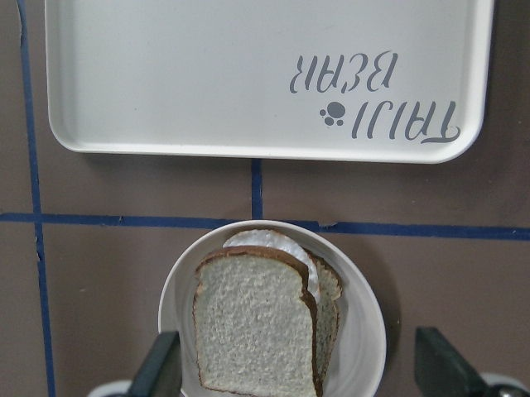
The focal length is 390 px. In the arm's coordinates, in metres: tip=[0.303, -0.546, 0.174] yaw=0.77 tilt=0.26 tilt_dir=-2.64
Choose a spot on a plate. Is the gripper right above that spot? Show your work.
Plate: pixel (359, 80)
Where the gripper would land: (330, 260)
Offset right in the picture ≈ 0.025 m
Offset up in the picture ≈ 0.145 m
Picture right, in the arm's axes = (cos(yaw), sin(yaw)) = (cos(0.77), sin(0.77)) = (0.718, 0.696)
Picture up, in the arm's axes = (-sin(yaw), cos(yaw)) = (-0.696, 0.718)
Move = offset right · picture right + offset up · picture up = 0.025 · (0.718, 0.696) + 0.145 · (-0.696, 0.718) = (-0.083, 0.122) m
Goal = tip + move = (0.303, -0.546) + (-0.083, 0.122) = (0.220, -0.424) m
Distance to move = √((-0.083)² + 0.122²) = 0.148 m
Lined up (within 0.02 m)? 0.148 ≥ 0.02, so no
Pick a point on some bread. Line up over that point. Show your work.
Bread: pixel (254, 308)
Where the gripper would land: (330, 260)
Offset right in the picture ≈ -0.056 m
Offset up in the picture ≈ -0.033 m
Picture right, in the arm's axes = (cos(yaw), sin(yaw)) = (cos(0.77), sin(0.77)) = (0.718, 0.696)
Picture up, in the arm's axes = (-sin(yaw), cos(yaw)) = (-0.696, 0.718)
Move = offset right · picture right + offset up · picture up = -0.056 · (0.718, 0.696) + (-0.033) · (-0.696, 0.718) = (-0.017, -0.063) m
Goal = tip + move = (0.303, -0.546) + (-0.017, -0.063) = (0.286, -0.609) m
Distance to move = √((-0.017)² + (-0.063)²) = 0.065 m
Lined up before the move (within 0.02 m)? 0.065 ≥ 0.02, so no
